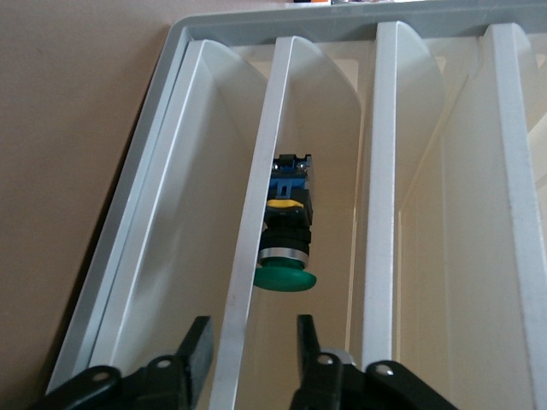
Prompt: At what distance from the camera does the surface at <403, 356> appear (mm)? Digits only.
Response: 407

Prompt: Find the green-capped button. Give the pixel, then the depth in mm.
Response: <286, 231>, 185 millimeters

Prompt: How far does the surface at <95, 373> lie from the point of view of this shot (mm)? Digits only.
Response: 106

